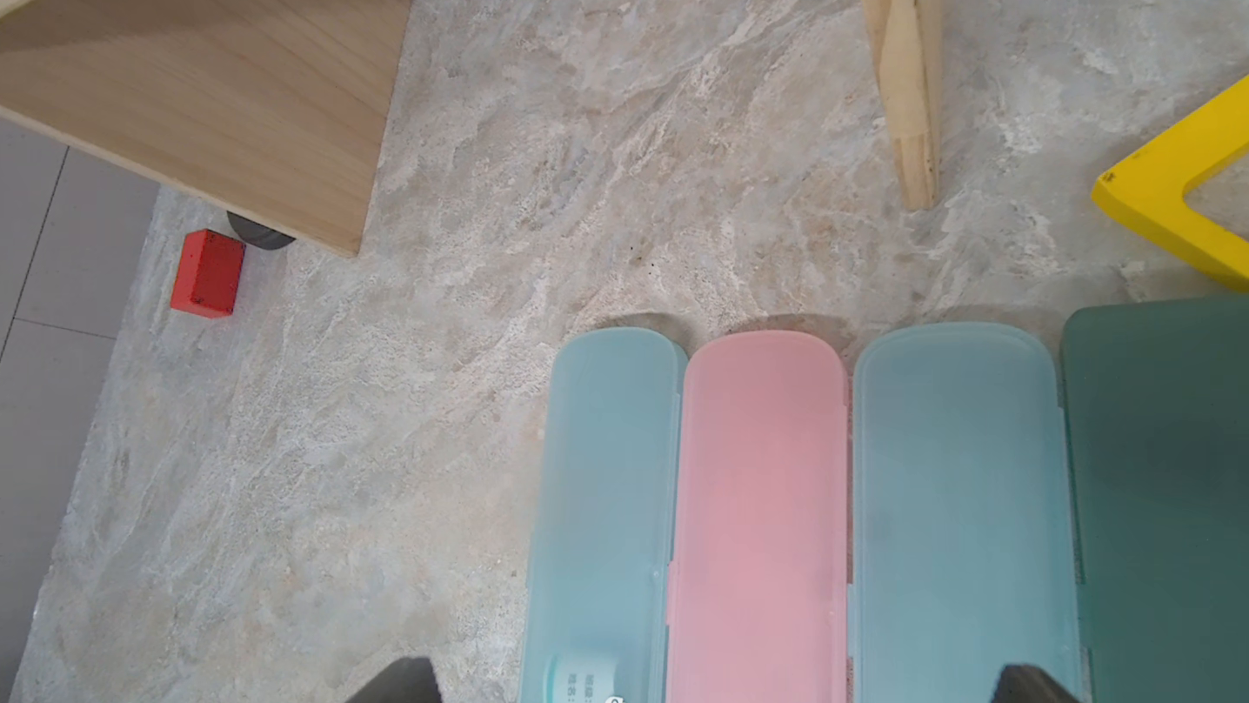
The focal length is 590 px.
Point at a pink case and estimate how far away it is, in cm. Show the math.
Location: (757, 574)
Endpoints: (669, 587), (845, 588)
Apparent span = √((845 − 669)² + (588 − 587)²) = 176 px
Actual span ≈ 8.0 cm
Distance = focal length × actual span / apparent span = 590 × 8.0 / 176 = 26.8 cm
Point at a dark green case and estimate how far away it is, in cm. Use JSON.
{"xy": [1226, 607], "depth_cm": 18.3}
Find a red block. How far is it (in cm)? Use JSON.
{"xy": [211, 255], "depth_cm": 46.1}
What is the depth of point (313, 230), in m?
0.394
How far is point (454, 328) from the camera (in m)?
0.368
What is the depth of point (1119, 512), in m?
0.199
